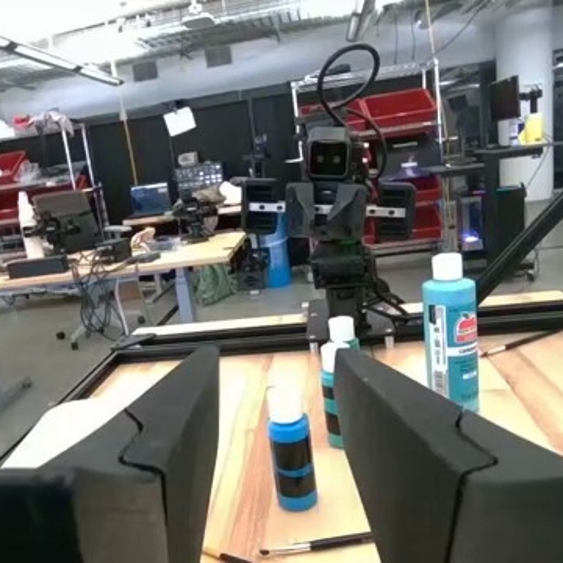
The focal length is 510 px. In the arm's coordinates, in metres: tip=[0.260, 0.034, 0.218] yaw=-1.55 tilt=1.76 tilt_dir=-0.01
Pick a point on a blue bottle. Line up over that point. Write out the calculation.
Blue bottle: at (451, 290)
Spot straight below the gripper: below the image
Offset right in the image ≈ 0.173 m
Offset up in the image ≈ 0.329 m
Image right, in the arm's axes = (cos(yaw), sin(yaw)) = (cos(-1.55), sin(-1.55)) = (0.021, -1.000)
Image up, in the arm's axes = (-sin(yaw), cos(yaw)) = (1.000, 0.021)
Move = offset right × image right + offset up × image up = 0.173 × (0.021, -1.000) + 0.329 × (1.000, 0.021) = (0.333, -0.166) m
Target = tip + move = (0.260, 0.034) + (0.333, -0.166) = (0.593, -0.132) m
Length of the move = √(0.333² + (-0.166)²) = 0.372 m
Already lined up (within 0.02 m)? 0.372 ≥ 0.02, so no
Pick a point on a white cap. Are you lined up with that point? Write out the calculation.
White cap: at (451, 258)
Spot straight below the gripper: below the image
Offset right in the image ≈ 0.179 m
Offset up in the image ≈ 0.341 m
Image right, in the arm's axes = (cos(yaw), sin(yaw)) = (cos(-1.55), sin(-1.55)) = (0.021, -1.000)
Image up, in the arm's axes = (-sin(yaw), cos(yaw)) = (1.000, 0.021)
Move = offset right × image right + offset up × image up = 0.179 × (0.021, -1.000) + 0.341 × (1.000, 0.021) = (0.345, -0.172) m
Target = tip + move = (0.260, 0.034) + (0.345, -0.172) = (0.605, -0.138) m
Length of the move = √(0.345² + (-0.172)²) = 0.385 m
Lined up (within 0.02 m)? 0.385 ≥ 0.02, so no
